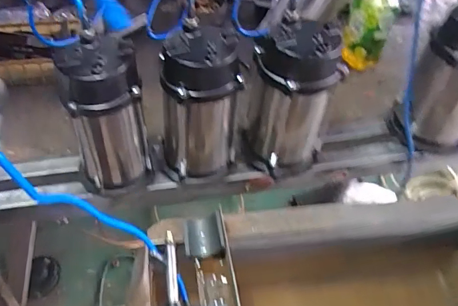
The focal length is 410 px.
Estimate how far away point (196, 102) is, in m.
0.625
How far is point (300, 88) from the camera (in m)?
0.631
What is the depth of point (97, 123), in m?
0.607
